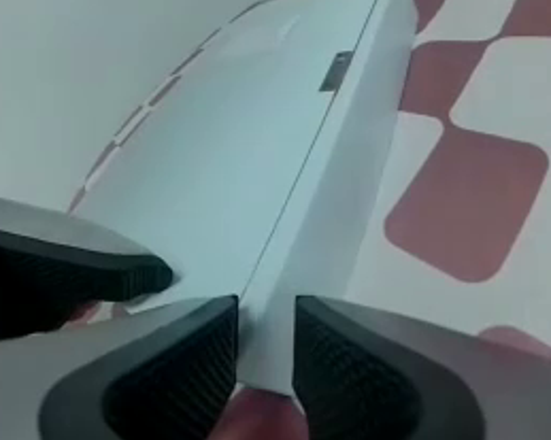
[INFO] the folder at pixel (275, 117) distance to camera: 0.17 m.
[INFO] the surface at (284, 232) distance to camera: 0.14 m.
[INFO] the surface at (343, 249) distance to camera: 0.16 m.
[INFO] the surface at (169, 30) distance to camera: 1.00 m.
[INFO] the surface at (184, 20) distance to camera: 1.02 m.
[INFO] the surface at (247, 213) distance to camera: 0.15 m.
